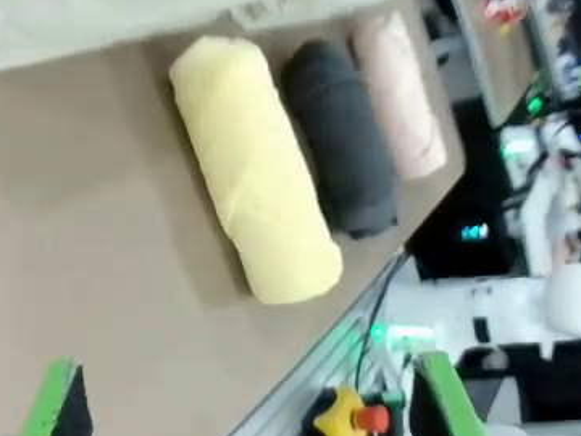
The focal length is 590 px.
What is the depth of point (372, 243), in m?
0.692
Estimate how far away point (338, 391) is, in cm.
79.3
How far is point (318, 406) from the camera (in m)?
0.796
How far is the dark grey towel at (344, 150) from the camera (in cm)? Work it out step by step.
Physical size ≈ 20.6 cm
Opposite edges: (307, 45), (375, 235)
Size in the image = √((375 - 307)² + (235 - 45)²) = 202 px
Depth = focal length × physical size / size in the image = 590 × 20.6 / 202 = 60.2 cm
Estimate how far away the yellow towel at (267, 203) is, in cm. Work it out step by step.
Physical size ≈ 21.8 cm
Opposite edges: (204, 37), (304, 300)
Size in the image = √((304 - 204)² + (300 - 37)²) = 281 px
Depth = focal length × physical size / size in the image = 590 × 21.8 / 281 = 45.8 cm
